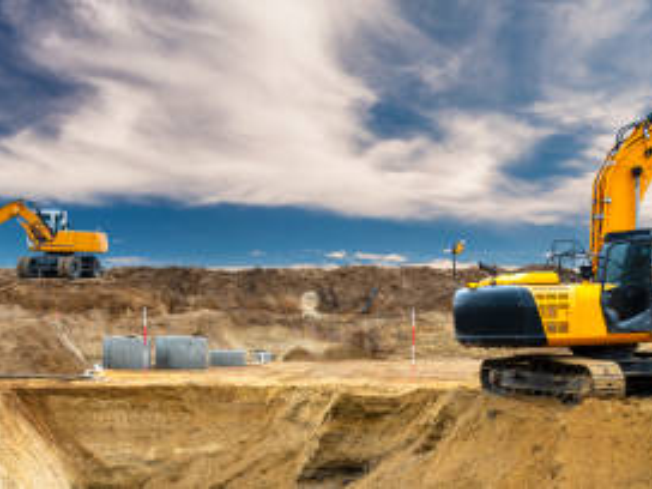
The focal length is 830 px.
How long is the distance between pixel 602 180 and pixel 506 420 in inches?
137

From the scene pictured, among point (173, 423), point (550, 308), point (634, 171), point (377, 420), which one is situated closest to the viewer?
point (550, 308)

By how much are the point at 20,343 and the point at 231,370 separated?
14.1 ft

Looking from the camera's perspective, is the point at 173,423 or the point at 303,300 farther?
the point at 303,300

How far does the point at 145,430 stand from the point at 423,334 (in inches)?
441

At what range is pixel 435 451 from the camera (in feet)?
32.8

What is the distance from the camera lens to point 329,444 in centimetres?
1280

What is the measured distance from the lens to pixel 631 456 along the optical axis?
751 cm

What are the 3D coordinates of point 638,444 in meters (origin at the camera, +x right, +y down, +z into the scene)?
(2.99, 1.93, 7.55)

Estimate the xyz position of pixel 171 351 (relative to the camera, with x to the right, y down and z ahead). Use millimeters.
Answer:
(-3169, 2259, 18406)

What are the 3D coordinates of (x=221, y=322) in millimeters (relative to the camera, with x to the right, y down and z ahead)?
(-3324, 2583, 28505)

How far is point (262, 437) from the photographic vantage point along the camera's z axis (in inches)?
550

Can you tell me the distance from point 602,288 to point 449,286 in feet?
88.7

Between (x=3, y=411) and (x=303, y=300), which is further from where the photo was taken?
(x=303, y=300)

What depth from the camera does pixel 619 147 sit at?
34.8 feet

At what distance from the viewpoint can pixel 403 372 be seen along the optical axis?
54.2 feet

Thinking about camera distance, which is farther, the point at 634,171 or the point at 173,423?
the point at 173,423

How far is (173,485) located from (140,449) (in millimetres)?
936

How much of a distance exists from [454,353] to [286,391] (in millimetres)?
9192

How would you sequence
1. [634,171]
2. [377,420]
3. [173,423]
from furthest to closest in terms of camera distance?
[173,423] → [377,420] → [634,171]

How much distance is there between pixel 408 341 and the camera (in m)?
25.1

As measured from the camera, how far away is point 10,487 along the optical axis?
11.2 m

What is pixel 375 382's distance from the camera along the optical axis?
45.8 feet
